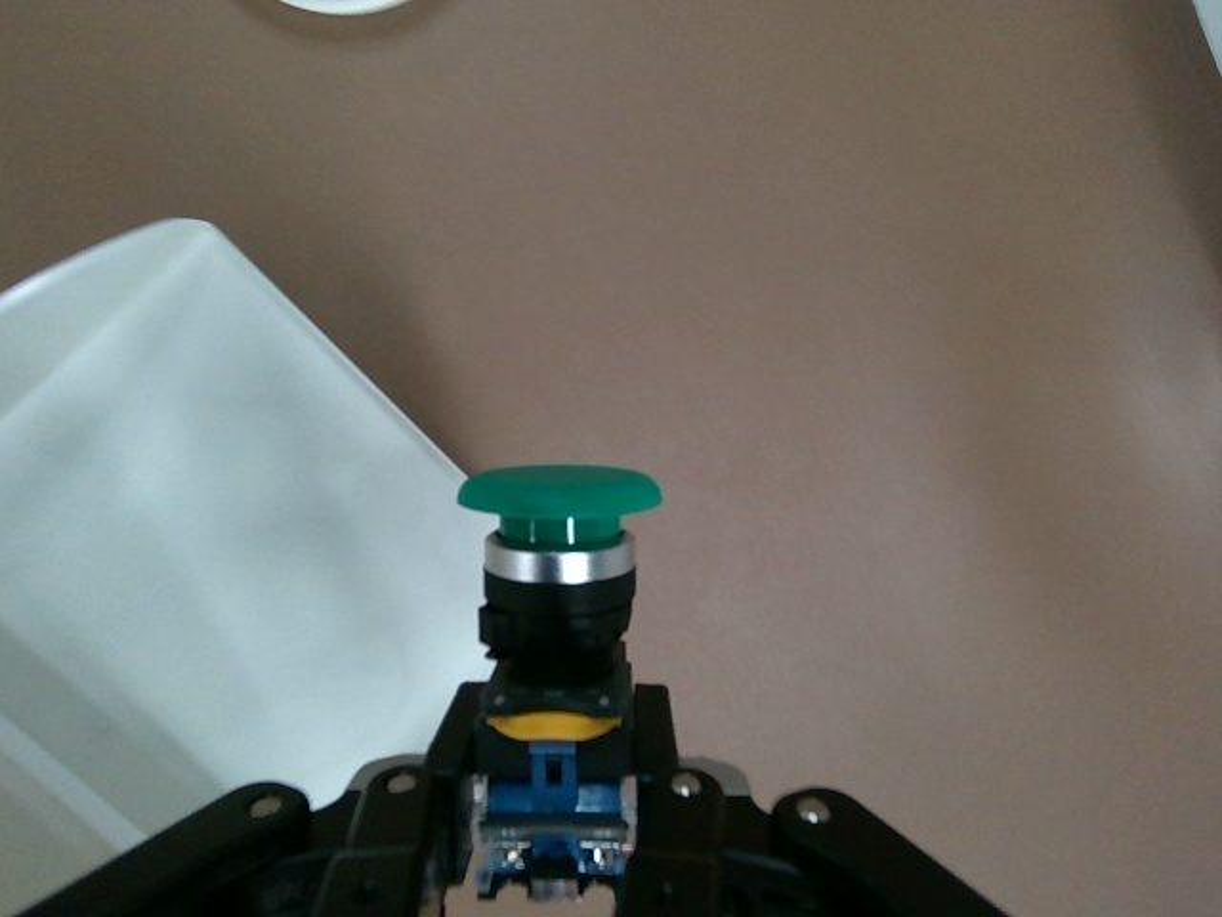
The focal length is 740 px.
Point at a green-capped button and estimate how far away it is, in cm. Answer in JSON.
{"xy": [554, 507], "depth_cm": 13.3}
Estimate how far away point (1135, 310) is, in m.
0.449
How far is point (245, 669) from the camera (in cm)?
33.1
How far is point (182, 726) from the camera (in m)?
0.328
